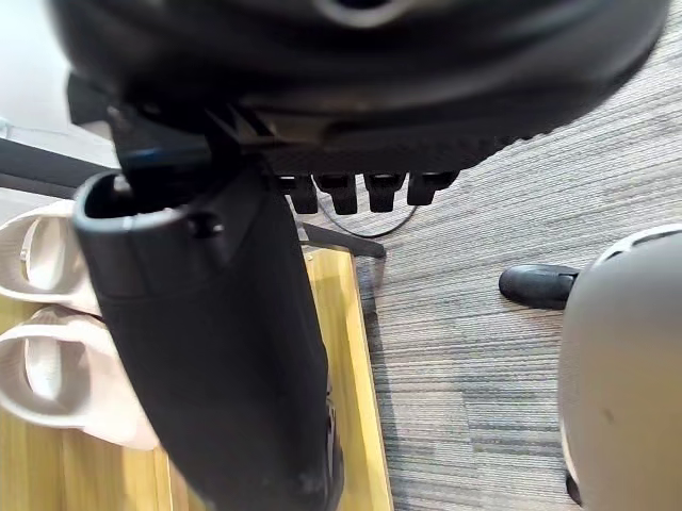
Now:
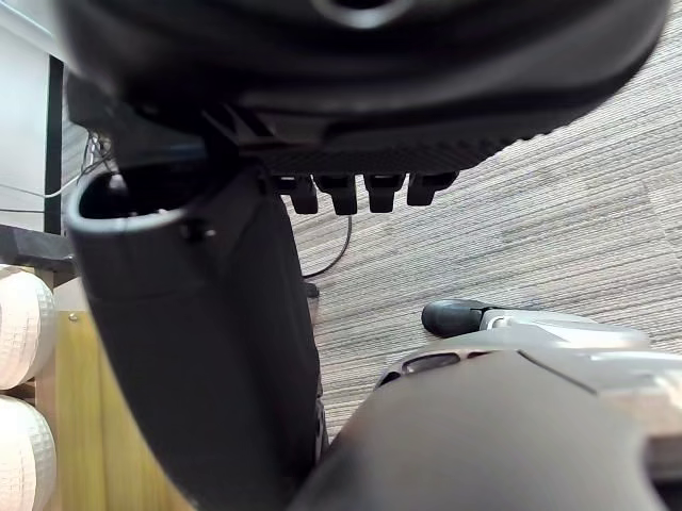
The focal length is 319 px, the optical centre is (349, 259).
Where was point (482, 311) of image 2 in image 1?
[573, 277]
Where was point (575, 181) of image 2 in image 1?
out of view
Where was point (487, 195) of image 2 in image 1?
[589, 147]
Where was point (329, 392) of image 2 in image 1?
[393, 351]
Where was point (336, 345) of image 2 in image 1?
[401, 306]
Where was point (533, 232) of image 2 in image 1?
[642, 191]
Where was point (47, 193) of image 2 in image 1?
hidden
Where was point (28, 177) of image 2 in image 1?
hidden
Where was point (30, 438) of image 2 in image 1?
hidden
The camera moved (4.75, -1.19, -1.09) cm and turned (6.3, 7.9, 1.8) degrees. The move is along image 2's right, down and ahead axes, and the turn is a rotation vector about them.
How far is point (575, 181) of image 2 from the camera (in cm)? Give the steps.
Same point in image 1: out of view, so can't triangulate
Depth by eye ≈ 51.3 cm
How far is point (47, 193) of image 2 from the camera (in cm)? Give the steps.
Same point in image 1: hidden, so can't triangulate
Depth by eye ≈ 101.5 cm
